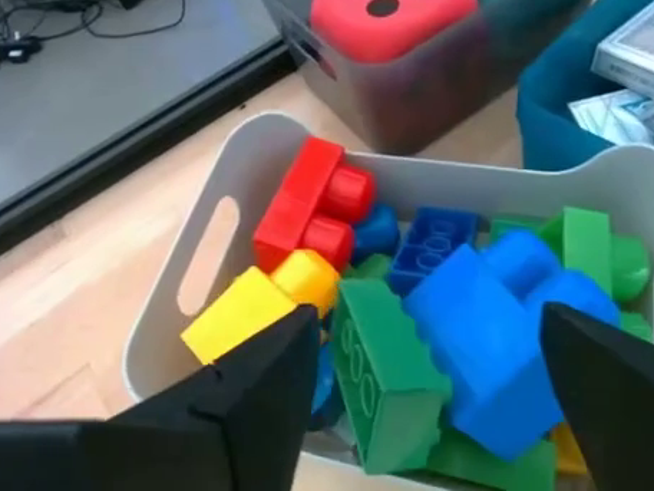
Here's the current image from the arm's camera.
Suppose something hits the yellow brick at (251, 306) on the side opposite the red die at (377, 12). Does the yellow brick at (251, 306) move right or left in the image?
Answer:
right
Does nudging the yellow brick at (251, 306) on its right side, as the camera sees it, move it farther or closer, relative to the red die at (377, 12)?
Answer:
farther
